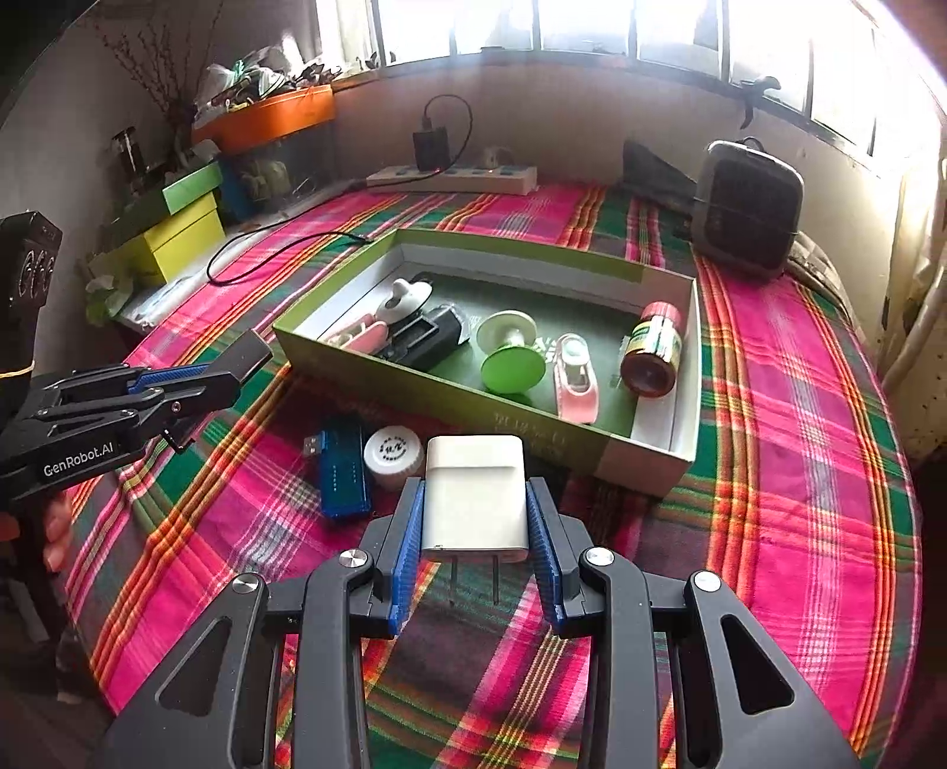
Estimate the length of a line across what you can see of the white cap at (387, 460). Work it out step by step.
Physical size ≈ 2.7 cm
Edges: (370, 472), (419, 440)
Size in pixels = sqrt((419 - 370)^2 + (472 - 440)^2) = 59 px
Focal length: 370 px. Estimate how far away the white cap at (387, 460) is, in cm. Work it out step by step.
Depth = focal length * physical size / size in pixels = 370 * 2.7 / 59 = 16.9 cm
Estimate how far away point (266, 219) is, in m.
0.50
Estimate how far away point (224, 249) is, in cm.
43.3
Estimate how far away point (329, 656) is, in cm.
4.7
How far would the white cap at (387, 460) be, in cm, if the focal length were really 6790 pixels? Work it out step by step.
Depth = focal length * physical size / size in pixels = 6790 * 2.7 / 59 = 310.7 cm
